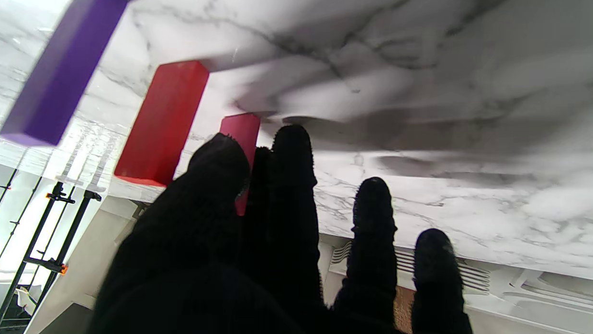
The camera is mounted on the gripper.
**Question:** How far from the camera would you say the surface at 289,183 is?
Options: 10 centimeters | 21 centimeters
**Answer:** 10 centimeters

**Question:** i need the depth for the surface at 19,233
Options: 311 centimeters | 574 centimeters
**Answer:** 311 centimeters

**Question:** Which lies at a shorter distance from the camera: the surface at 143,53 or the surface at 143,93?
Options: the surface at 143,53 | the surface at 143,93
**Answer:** the surface at 143,53

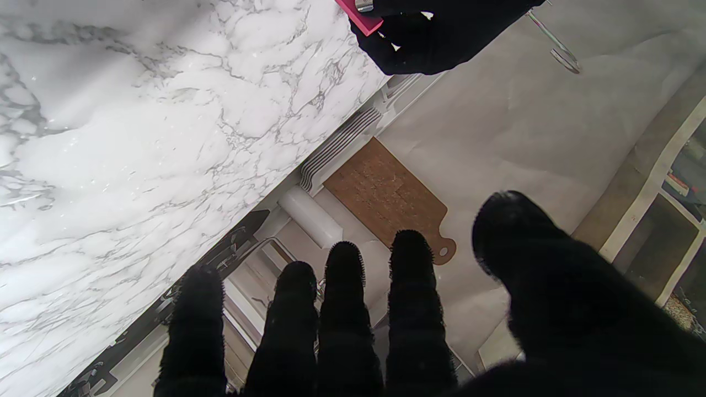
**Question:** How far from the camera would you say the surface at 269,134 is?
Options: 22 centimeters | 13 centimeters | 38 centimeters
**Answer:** 38 centimeters

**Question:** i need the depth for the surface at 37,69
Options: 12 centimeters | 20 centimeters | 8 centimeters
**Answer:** 12 centimeters

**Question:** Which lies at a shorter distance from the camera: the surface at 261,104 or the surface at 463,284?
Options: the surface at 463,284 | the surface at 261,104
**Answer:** the surface at 261,104

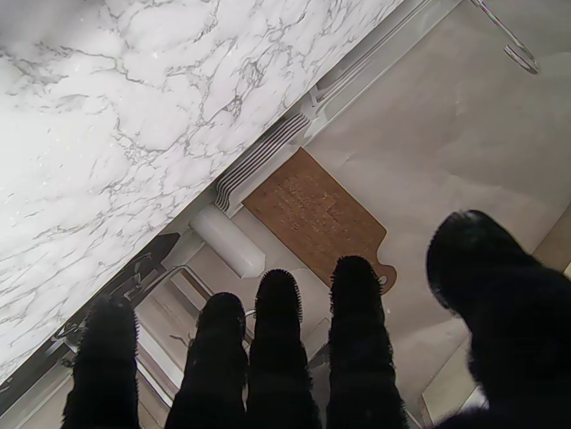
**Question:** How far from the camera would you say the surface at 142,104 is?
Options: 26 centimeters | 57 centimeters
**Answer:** 26 centimeters

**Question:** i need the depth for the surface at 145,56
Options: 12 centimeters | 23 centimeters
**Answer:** 23 centimeters

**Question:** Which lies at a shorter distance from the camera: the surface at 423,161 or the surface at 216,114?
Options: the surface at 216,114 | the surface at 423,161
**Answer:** the surface at 216,114

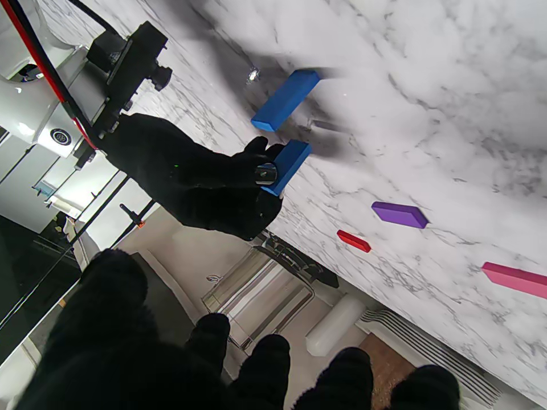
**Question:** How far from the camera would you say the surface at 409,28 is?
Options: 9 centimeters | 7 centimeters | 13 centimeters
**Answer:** 13 centimeters

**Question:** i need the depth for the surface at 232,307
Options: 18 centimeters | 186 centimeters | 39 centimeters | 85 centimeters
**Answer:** 85 centimeters

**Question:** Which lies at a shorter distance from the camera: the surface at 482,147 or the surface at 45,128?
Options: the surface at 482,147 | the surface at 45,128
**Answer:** the surface at 482,147

